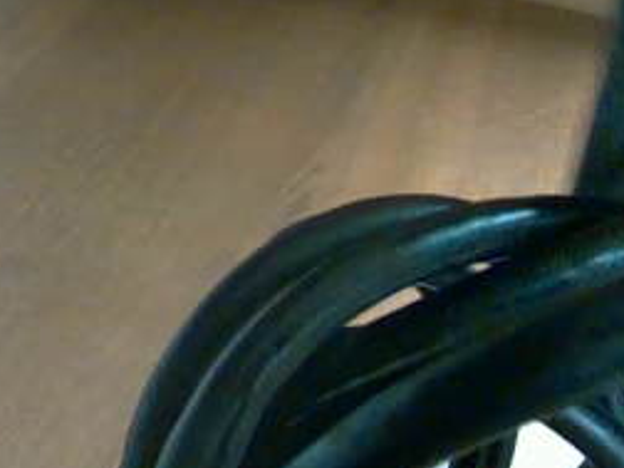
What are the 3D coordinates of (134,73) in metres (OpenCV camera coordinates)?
(-0.154, -0.139, 0.687)

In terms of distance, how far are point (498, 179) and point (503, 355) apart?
0.58 metres

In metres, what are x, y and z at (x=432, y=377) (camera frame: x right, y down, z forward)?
(0.012, 0.015, 0.086)

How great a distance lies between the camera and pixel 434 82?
0.75 metres

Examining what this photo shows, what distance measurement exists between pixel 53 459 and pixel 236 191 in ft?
0.82

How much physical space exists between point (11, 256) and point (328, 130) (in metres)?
0.28

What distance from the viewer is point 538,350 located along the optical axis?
0.09 metres

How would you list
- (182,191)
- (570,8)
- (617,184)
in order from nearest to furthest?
(617,184)
(182,191)
(570,8)

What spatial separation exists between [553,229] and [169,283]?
1.420 feet

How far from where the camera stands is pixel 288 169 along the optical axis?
2.045 ft

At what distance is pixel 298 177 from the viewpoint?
61.8 centimetres

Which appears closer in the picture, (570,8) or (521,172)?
(521,172)

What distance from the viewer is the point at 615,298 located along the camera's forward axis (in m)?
0.09

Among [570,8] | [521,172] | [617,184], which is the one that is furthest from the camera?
[570,8]

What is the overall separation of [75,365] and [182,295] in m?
0.09

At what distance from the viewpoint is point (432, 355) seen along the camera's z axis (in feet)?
0.29

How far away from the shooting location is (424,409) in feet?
0.28

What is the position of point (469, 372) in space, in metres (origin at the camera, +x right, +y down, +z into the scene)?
(0.016, 0.014, 0.085)

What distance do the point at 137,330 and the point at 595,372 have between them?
42.6 cm

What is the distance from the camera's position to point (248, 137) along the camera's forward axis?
0.65 meters

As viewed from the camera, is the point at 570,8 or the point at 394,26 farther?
the point at 570,8

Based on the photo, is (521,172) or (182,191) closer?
(182,191)

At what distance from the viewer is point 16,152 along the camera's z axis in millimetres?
589
